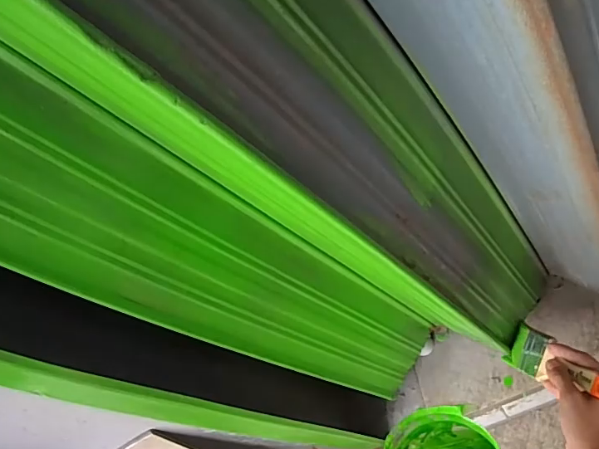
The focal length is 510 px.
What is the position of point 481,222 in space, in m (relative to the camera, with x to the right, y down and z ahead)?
(0.154, -0.004, 0.420)

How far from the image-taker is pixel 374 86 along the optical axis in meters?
0.303

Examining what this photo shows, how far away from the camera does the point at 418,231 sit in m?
0.364

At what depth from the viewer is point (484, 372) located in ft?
1.908

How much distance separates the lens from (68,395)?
34.5 cm

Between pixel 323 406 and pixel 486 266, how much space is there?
30.7cm

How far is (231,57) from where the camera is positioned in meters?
0.240

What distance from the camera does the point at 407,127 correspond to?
328 millimetres

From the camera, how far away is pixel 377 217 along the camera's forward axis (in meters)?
0.333

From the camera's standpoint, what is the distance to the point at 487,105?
306mm

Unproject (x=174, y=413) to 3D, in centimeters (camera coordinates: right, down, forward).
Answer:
(-11.5, 15.1, 41.3)

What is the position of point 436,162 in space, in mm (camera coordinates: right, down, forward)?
(96, -46, 359)

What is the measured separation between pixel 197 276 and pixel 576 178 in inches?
11.06

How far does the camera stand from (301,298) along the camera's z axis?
46.0cm
